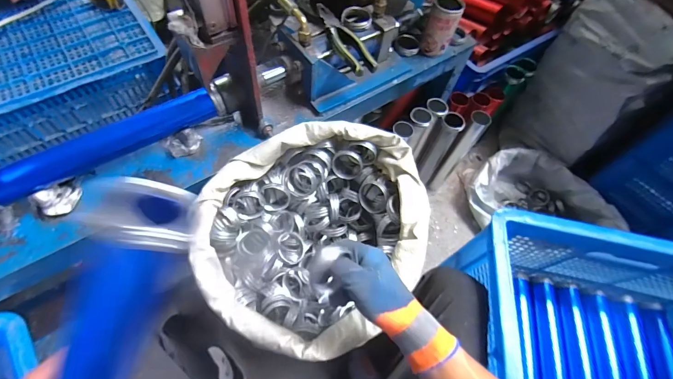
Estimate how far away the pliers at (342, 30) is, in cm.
60.4
